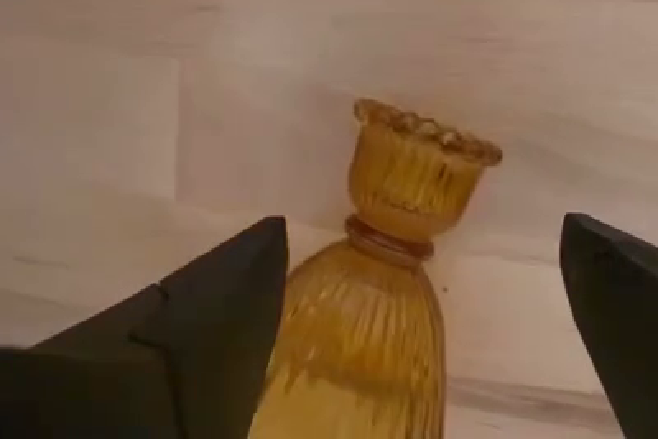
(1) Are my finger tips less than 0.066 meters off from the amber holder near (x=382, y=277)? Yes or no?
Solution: yes
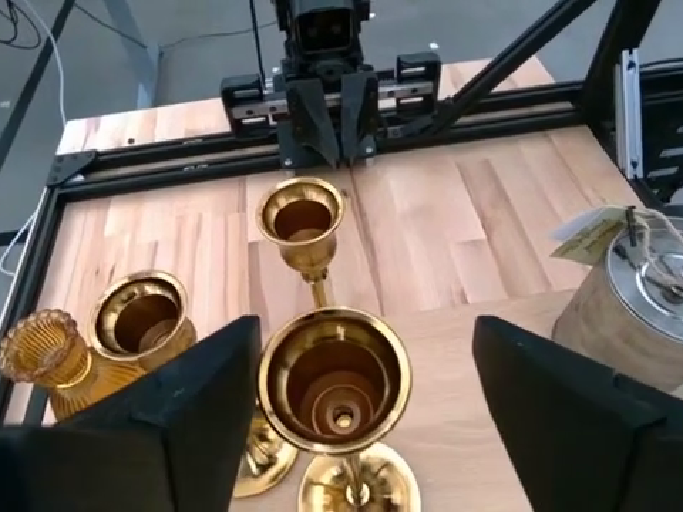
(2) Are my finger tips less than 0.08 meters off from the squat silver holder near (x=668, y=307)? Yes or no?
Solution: no
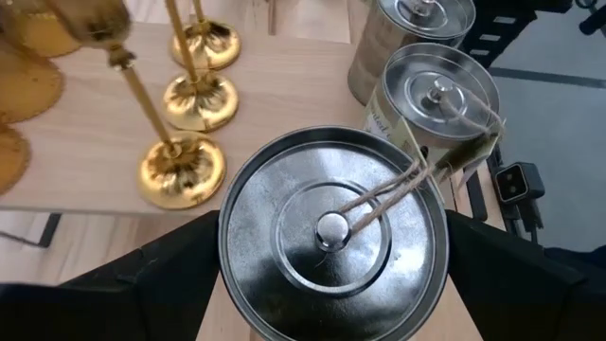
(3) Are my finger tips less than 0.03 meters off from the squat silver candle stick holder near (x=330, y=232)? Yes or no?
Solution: yes
